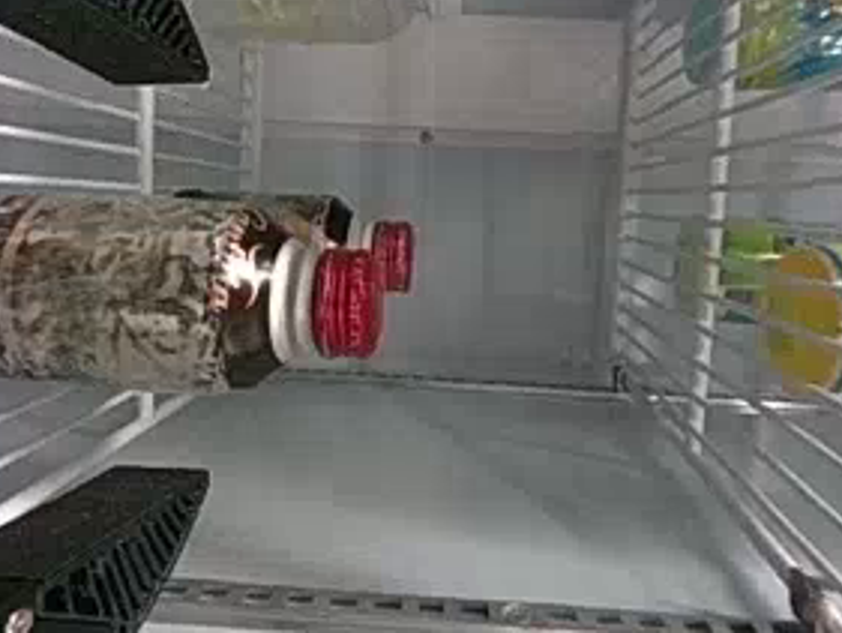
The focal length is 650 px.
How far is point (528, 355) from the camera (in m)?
0.512
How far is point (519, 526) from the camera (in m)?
0.275
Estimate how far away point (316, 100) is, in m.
0.489
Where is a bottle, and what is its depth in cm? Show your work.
Location: (151, 295)
Edge pixels: (162, 387), (172, 199)
Apparent size = √((172 - 162)² + (387 - 199)²) = 188 px
Real size ≈ 6.2 cm
Distance = focal length · real size / apparent size = 650 · 6.2 / 188 = 21.4 cm
